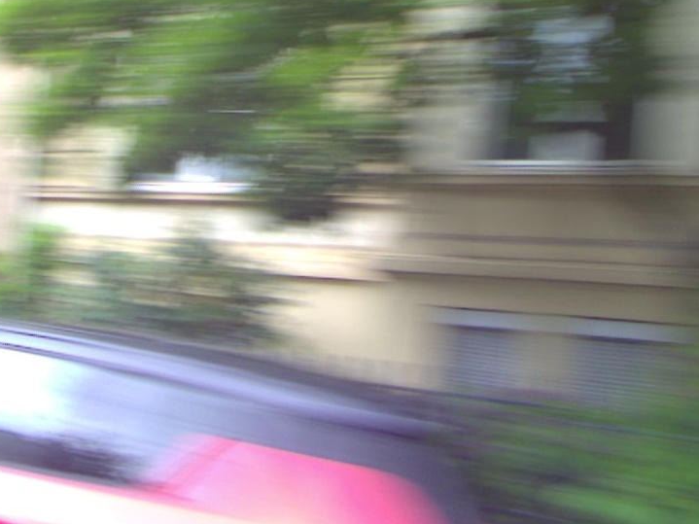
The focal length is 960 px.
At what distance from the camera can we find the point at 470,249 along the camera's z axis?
30.3 ft

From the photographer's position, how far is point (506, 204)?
9243mm

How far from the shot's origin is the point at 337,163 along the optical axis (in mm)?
8217

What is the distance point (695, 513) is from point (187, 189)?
7.56m

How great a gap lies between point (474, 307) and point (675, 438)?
318 cm

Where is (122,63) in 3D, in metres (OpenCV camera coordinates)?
(-1.46, -1.22, 6.07)

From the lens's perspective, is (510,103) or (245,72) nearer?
(245,72)

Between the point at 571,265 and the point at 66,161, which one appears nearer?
the point at 66,161

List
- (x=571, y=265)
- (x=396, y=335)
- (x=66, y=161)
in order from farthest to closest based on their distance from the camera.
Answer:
1. (x=396, y=335)
2. (x=571, y=265)
3. (x=66, y=161)

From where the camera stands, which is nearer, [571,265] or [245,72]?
[245,72]

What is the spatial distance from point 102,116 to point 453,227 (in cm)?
411

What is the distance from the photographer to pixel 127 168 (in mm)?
6480

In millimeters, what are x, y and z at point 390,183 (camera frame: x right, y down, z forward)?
(373, -736, 9611)

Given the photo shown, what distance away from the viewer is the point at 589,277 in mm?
8727

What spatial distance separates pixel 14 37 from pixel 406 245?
14.6ft

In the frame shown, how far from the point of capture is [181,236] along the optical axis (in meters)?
10.1

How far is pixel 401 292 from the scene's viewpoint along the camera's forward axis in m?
9.41

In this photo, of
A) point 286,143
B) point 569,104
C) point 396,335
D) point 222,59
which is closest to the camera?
point 222,59

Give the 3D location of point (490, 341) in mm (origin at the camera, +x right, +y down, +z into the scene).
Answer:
(1286, 730, 9270)

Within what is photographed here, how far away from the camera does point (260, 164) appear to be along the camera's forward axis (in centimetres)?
772

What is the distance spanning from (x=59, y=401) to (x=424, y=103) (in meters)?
5.92

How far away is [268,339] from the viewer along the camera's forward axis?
365 inches

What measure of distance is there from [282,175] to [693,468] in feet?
12.8
